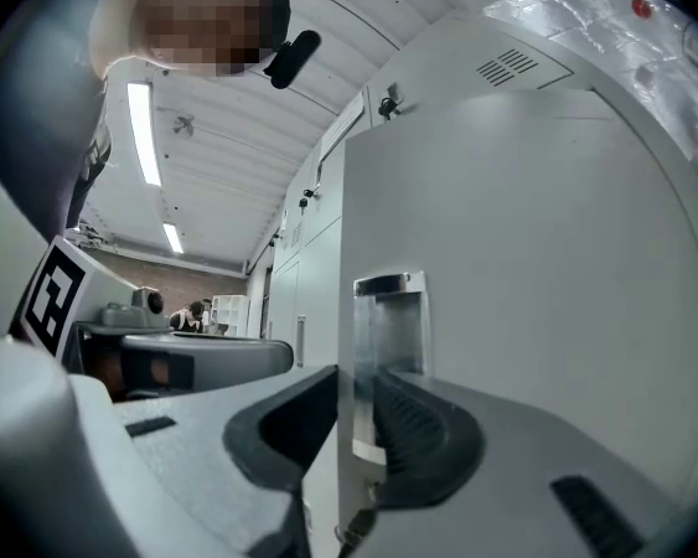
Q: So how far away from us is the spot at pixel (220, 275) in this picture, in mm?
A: Around 4187 mm.
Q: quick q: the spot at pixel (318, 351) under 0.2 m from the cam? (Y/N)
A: N
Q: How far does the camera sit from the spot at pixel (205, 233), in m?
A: Its depth is about 3.073 m.
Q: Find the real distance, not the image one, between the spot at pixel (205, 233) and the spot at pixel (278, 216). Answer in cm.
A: About 184.7 cm apart.
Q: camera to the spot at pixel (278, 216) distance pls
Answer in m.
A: I'd say 2.506 m.
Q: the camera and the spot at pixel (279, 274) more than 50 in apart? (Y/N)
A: N
